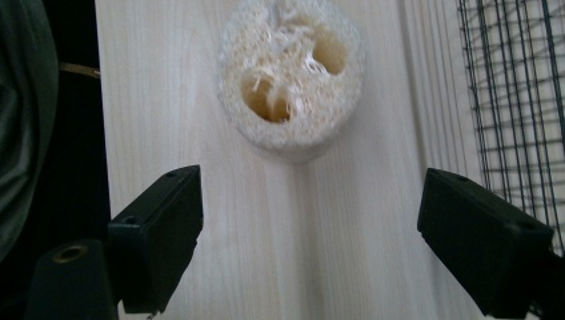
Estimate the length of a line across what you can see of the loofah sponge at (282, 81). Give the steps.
Real size ≈ 5.7 cm
Opposite edges: (219, 81), (361, 81)
Size in pixels = 361 − 219 = 142 px
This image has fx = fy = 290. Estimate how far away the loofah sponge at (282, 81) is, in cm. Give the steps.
Depth = focal length × real size ÷ size in pixels = 290 × 5.7 ÷ 142 = 11.6 cm
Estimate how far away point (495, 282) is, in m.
0.07
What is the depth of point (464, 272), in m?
0.08
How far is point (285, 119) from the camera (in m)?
0.12
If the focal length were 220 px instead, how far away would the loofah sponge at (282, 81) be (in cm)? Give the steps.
Depth = focal length × real size ÷ size in pixels = 220 × 5.7 ÷ 142 = 8.8 cm
